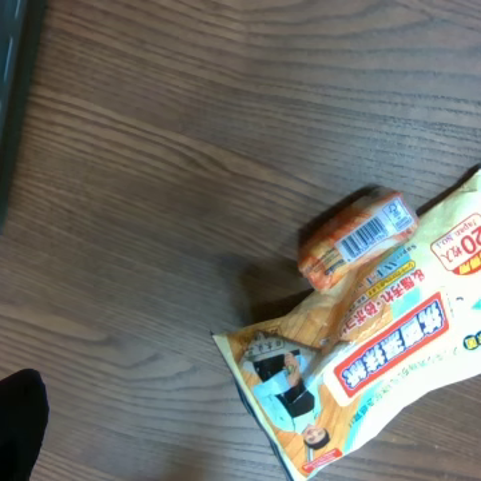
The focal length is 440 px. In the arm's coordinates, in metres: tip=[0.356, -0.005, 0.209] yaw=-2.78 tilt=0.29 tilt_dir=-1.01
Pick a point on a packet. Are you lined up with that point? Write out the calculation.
Packet: at (441, 309)
Going straight down, the gripper lands at: (283, 235)
Gap right in the image ≈ 0.105 m
Gap up in the image ≈ -0.042 m
Image right, in the arm's axes = (cos(yaw), sin(yaw)) = (cos(-2.78), sin(-2.78)) = (-0.935, -0.354)
Image up, in the arm's axes = (-sin(yaw), cos(yaw)) = (0.354, -0.935)
Move = gap right · image right + gap up · image up = 0.105 · (-0.935, -0.354) + (-0.042) · (0.354, -0.935) = (-0.113, 0.002) m
Goal = tip + move = (0.356, -0.005) + (-0.113, 0.002) = (0.243, -0.003) m
Distance to move = √((-0.113)² + 0.002²) = 0.113 m
Lined up (within 0.02 m)? 0.113 ≥ 0.02, so no
